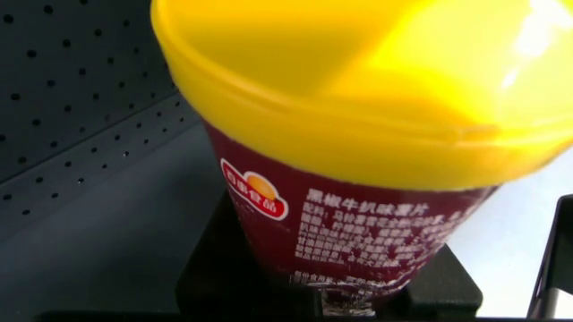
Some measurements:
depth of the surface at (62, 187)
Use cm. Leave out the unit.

27.3

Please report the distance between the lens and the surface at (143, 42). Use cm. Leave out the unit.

27.2

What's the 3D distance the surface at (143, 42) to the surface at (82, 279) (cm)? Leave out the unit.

21.7

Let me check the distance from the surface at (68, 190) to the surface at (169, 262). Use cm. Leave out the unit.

12.3

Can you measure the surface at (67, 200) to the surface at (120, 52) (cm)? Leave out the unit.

15.2

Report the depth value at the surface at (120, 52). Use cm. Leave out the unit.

26.1

